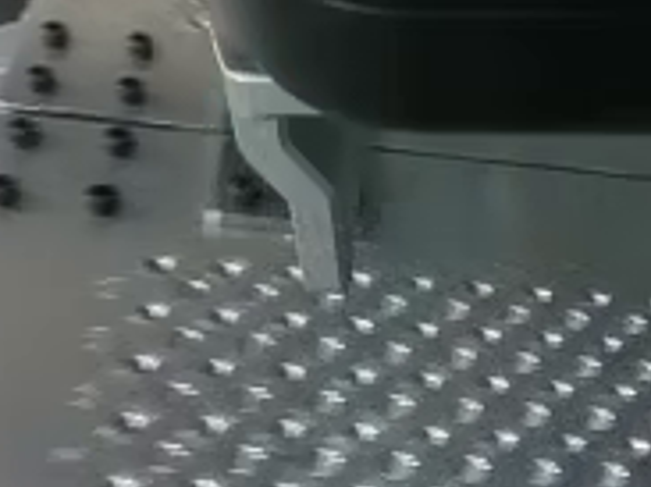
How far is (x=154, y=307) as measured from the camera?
32.4cm

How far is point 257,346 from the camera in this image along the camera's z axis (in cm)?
31.9

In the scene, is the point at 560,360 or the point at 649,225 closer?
the point at 560,360

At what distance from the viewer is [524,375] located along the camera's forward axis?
32.1cm

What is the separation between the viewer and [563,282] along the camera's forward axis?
353 millimetres

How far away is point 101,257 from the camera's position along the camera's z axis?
0.34 m

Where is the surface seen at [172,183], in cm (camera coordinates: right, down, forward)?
(-5.0, -2.0, 36.5)

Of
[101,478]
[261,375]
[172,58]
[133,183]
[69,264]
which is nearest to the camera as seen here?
[101,478]

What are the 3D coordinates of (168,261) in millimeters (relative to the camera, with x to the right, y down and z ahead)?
(-47, 5, 340)

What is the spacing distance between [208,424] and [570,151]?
0.19 m

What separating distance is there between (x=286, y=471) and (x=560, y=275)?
12.2 cm

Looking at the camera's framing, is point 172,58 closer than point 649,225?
No

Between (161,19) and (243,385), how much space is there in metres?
0.19

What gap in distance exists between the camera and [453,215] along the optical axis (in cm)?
37.2

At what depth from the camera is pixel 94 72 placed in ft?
1.33

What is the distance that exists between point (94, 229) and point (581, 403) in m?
0.16

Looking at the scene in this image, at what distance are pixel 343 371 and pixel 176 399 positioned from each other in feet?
0.15

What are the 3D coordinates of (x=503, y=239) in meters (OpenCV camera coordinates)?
(0.061, -0.001, 0.366)

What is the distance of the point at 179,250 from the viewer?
1.123ft

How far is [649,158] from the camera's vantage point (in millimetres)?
412

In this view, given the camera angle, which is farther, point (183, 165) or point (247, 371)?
point (183, 165)

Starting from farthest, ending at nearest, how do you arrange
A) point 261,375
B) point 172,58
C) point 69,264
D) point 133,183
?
point 172,58 → point 133,183 → point 69,264 → point 261,375

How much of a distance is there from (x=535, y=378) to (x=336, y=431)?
0.07 meters
